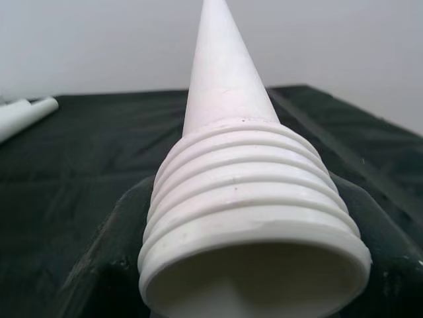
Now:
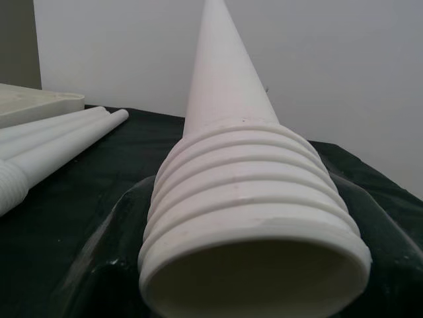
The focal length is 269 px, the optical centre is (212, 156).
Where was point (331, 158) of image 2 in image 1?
[297, 102]
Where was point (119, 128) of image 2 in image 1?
[42, 120]
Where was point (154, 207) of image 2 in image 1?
on the gripper
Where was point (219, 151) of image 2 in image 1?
moved
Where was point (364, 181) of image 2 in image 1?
[332, 119]
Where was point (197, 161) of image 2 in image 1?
moved
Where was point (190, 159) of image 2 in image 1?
moved
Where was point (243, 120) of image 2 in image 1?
moved
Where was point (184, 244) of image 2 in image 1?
moved
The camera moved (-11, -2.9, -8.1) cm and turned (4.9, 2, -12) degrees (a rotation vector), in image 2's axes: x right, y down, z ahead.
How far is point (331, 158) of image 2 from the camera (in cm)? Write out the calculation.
Same point in image 1: (297, 102)
Lens distortion: small
With the camera's turn undone = (297, 102) rotated by (-4.9, -2, 12) degrees = (293, 143)
Parallax in x = 293 - 331 = -38 px
Pixels from centre = 293 - 212 = 81 px
Depth = (focal length * move right - pixels from centre * move ahead) / parallax = (269 * (-11) - 81 * (-8.1)) / (-38) = (-2959 - (-656.1)) / (-38) = -2302.9 / (-38) = 60.6 cm
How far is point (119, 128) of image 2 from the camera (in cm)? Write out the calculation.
Same point in image 1: (42, 120)
Lens distortion: small
With the camera's turn undone = (42, 120) rotated by (-4.9, -2, 12) degrees = (40, 107)
Parallax in x = 40 - 119 = -79 px
Pixels from centre = 40 - 212 = -172 px
Depth = (focal length * move right - pixels from centre * move ahead) / parallax = (269 * (-11) - (-172) * (-8.1)) / (-79) = (-2959 - 1393.2) / (-79) = -4352.2 / (-79) = 55.1 cm
